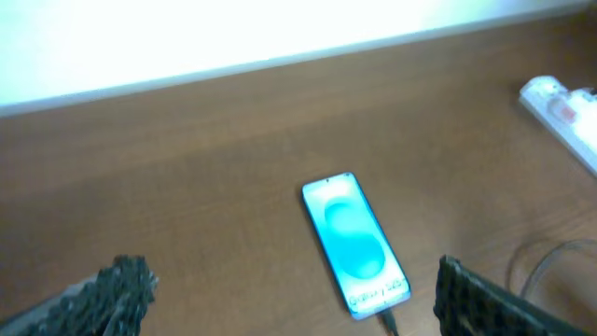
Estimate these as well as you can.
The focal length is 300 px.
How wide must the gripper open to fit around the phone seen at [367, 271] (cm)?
7.4
